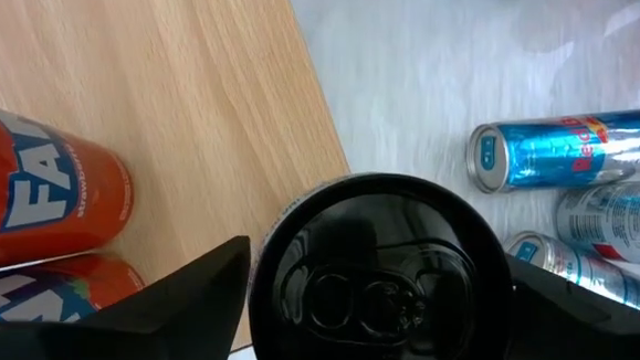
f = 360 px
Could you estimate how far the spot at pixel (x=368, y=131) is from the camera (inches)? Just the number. 11.1
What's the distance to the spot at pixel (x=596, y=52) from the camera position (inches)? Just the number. 12.0
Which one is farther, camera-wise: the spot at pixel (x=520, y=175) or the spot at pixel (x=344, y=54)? spot at pixel (x=344, y=54)
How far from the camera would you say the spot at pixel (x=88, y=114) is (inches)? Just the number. 8.7
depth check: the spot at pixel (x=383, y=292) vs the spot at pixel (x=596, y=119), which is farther spot at pixel (x=596, y=119)
